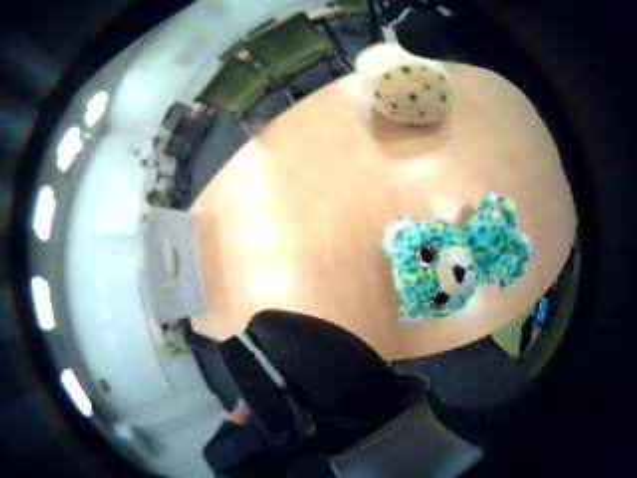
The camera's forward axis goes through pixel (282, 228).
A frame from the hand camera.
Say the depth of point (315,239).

Somewhere near 20.3 cm.

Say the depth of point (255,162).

Somewhere near 27.1 cm.

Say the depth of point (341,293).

Somewhere near 17.9 cm.

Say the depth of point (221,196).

Somewhere near 32.5 cm.

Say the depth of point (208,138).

Somewhere near 171.2 cm.

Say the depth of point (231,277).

Somewhere near 29.7 cm.

